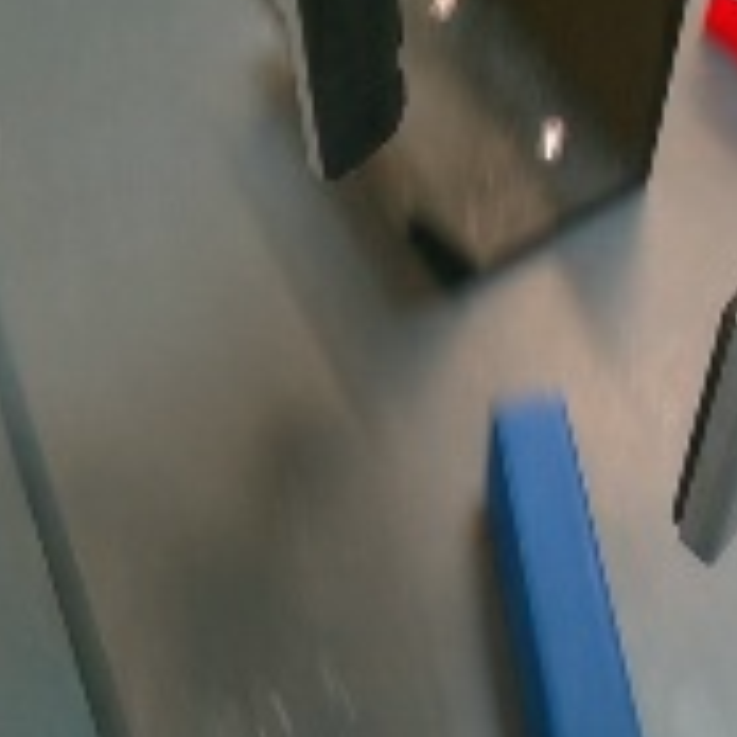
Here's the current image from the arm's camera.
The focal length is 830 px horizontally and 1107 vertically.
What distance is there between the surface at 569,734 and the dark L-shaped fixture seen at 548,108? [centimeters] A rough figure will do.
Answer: Estimated: 20 cm.
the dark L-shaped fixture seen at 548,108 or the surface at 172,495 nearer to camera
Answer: It looks like the surface at 172,495 is nearer.
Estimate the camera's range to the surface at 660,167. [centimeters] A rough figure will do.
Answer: About 31 cm from the camera.
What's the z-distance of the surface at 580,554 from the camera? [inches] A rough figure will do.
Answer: Depth: 8 in.
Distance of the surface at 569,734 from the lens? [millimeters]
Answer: It's about 176 mm away.
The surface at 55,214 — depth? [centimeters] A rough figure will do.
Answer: Maybe 31 cm.
